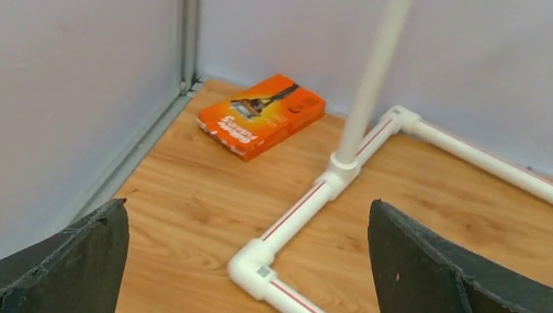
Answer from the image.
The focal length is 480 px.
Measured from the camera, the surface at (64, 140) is 52.0 centimetres away.
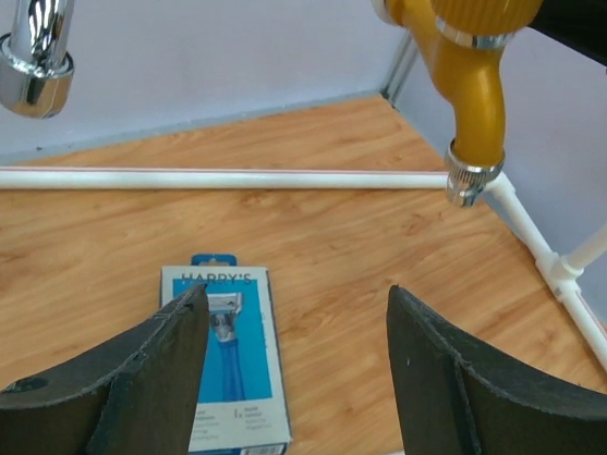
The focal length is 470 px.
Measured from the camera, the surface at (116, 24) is 54.9 centimetres away.
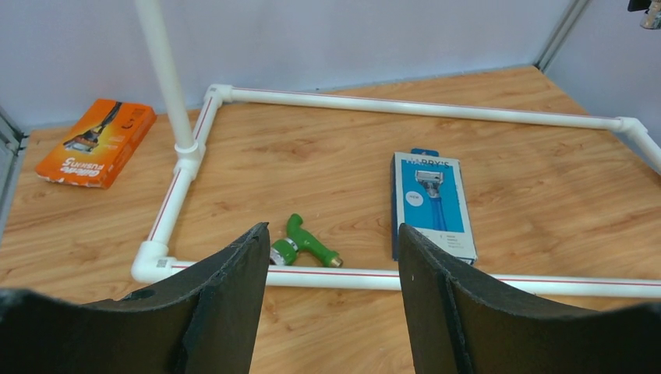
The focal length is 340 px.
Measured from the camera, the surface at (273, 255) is 43.8 centimetres away.
